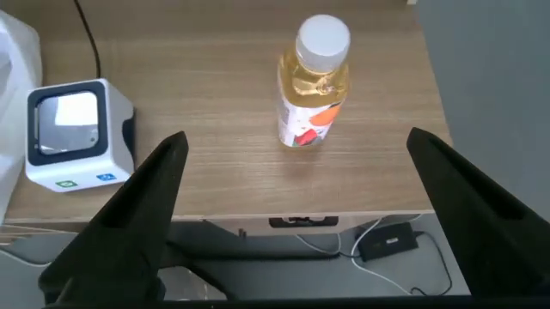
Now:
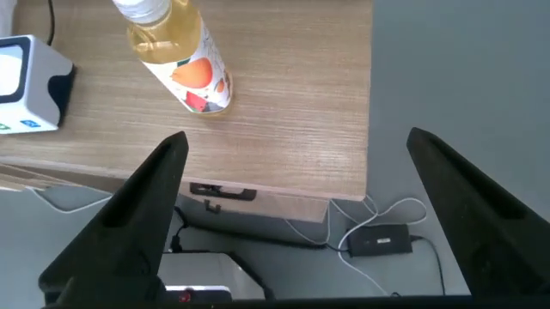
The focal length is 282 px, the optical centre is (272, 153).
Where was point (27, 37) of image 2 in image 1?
[100, 81]
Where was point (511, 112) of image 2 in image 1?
[474, 111]
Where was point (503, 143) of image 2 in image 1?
[473, 139]
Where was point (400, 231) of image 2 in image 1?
[406, 229]
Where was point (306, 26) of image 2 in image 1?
[370, 53]
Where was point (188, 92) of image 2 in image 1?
[310, 129]
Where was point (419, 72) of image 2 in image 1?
hidden
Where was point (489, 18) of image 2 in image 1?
[443, 30]
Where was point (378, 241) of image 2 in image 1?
[387, 242]
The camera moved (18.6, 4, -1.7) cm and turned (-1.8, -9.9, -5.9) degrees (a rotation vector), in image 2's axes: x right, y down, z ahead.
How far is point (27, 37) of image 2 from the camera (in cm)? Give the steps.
In image 1: (100, 81)
Lens distortion: small
With the camera's turn undone = (100, 81) rotated by (1.8, 9.9, 5.9) degrees = (168, 64)
Disparity in x = 168 - 27 = 141 px
Pixels from centre = 168 - 272 = -104 px
Depth = (focal length * move right - pixels from centre * move ahead) / disparity = (282 * 18.6 - (-104) * (-1.7)) / 141 = (5245.2 - 176.8) / 141 = 5068.4 / 141 = 35.9 cm
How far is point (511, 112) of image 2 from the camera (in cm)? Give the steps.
In image 1: (474, 111)
Lens distortion: small
With the camera's turn undone = (474, 111) rotated by (1.8, 9.9, 5.9) degrees = (565, 122)
Disparity in x = 565 - 511 = 54 px
Pixels from centre = 565 - 272 = 293 px
Depth = (focal length * move right - pixels from centre * move ahead) / disparity = (282 * 18.6 - 293 * (-1.7)) / 54 = (5245.2 - (-498.1)) / 54 = 5743.3 / 54 = 106.4 cm
